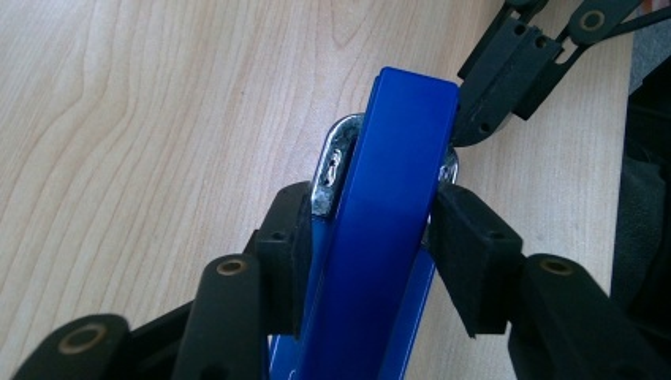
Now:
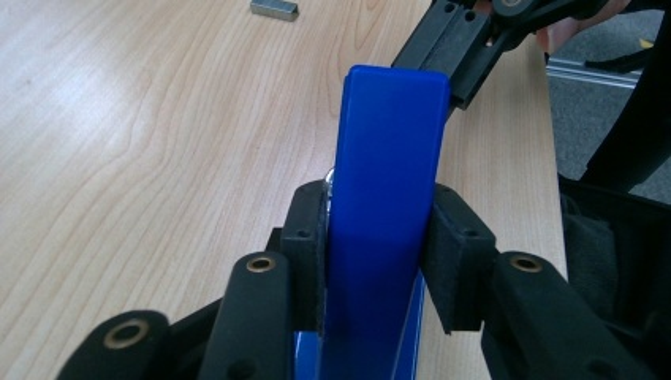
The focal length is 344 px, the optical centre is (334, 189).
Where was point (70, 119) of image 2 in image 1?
[2, 50]
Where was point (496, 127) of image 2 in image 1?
hidden
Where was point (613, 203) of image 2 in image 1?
[667, 132]
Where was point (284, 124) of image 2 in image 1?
[274, 58]
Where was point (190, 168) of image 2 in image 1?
[161, 122]
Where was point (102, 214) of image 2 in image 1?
[64, 182]
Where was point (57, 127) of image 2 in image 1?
out of view
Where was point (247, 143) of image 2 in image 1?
[229, 86]
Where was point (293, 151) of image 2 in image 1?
[287, 97]
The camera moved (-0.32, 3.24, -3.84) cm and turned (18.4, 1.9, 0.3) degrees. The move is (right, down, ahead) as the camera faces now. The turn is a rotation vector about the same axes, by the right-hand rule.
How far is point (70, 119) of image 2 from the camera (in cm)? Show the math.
Match in image 1: (2, 50)
Lens distortion: small
Corrected for the turn = (2, 50) rotated by (-18.4, -1.9, -0.3) degrees = (4, 167)
Disparity in x = 4 − 70 = -66 px
Pixels from centre = 4 − 334 = -330 px
Depth = (focal length × move right − pixels from centre × move ahead) / disparity = (344 × (-0.32) − (-330) × (-3.84)) / (-66) = (-110.08 − 1267.2) / (-66) = -1377.28 / (-66) = 20.9 cm
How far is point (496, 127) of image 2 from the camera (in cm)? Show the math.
Match in image 1: hidden, so can't triangulate
Estimated depth ≈ 21.0 cm
